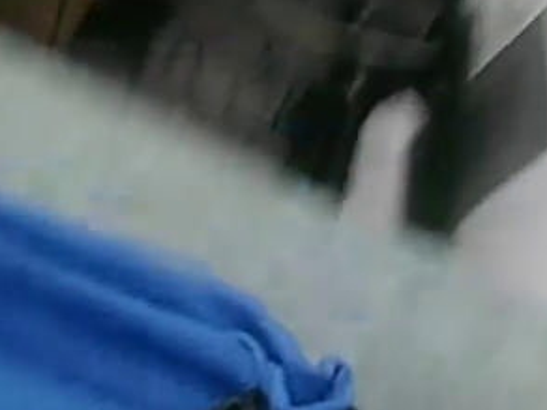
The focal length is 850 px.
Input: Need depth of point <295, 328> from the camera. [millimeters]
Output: 309
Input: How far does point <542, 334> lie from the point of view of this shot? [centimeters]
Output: 35.4
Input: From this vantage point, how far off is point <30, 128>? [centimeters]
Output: 30.9
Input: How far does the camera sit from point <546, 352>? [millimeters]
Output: 350
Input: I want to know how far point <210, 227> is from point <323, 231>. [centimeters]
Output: 4.7
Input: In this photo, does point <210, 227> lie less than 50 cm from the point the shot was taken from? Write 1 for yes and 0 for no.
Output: 1
